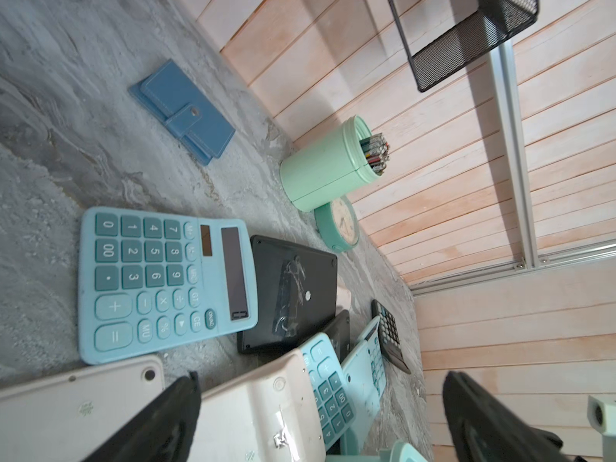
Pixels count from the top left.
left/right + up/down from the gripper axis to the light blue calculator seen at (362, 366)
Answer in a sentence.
The gripper should go 6.4 centimeters right and 25.7 centimeters down.
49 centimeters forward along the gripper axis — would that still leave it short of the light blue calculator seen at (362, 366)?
Nope.
